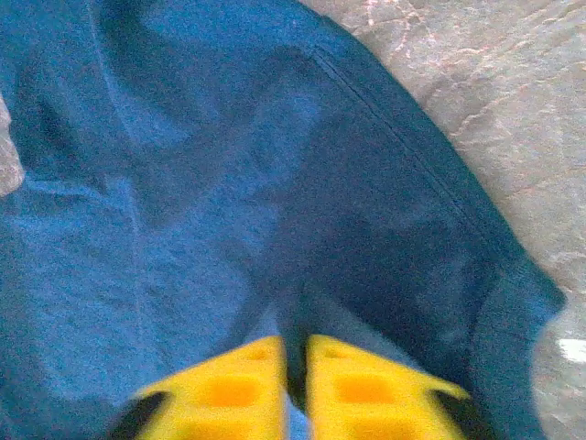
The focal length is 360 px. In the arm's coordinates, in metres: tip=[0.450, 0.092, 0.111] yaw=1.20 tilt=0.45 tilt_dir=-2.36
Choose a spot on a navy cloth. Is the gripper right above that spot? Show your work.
Navy cloth: pixel (229, 156)
Spot straight below the gripper: (370, 246)
Gap right in the picture ≈ -0.075 m
Gap up in the picture ≈ 0.038 m
Picture right, in the arm's axes = (cos(yaw), sin(yaw)) = (cos(1.20), sin(1.20)) = (0.362, 0.932)
Picture up, in the arm's axes = (-sin(yaw), cos(yaw)) = (-0.932, 0.362)
Move = gap right × picture right + gap up × picture up = -0.075 × (0.362, 0.932) + 0.038 × (-0.932, 0.362) = (-0.063, -0.056) m
Goal = tip + move = (0.450, 0.092) + (-0.063, -0.056) = (0.387, 0.036) m
Distance to move = √((-0.063)² + (-0.056)²) = 0.084 m
Lined up (within 0.02 m)? 0.084 ≥ 0.02, so no
